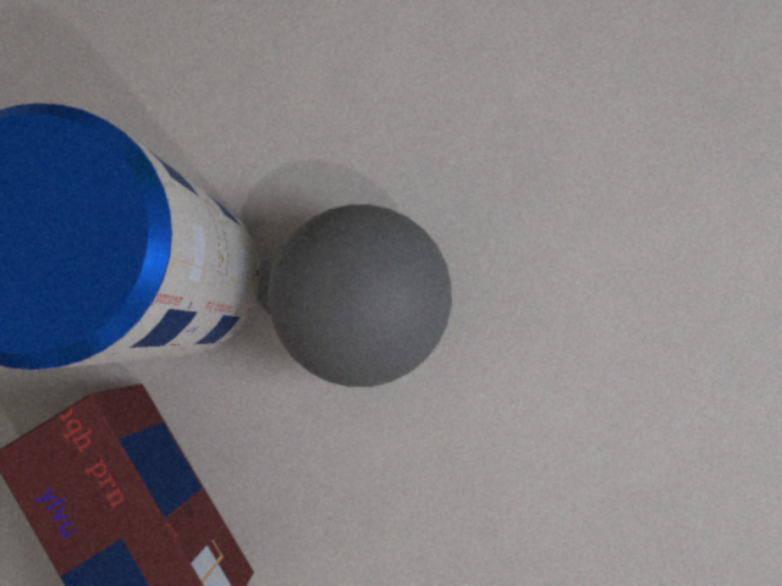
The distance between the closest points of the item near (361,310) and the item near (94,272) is 10 mm.
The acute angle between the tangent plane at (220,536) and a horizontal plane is 90°.
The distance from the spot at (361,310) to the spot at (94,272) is 83 mm.
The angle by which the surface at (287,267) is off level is 49°.
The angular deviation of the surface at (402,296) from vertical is 65°.
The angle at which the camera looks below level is 87°.
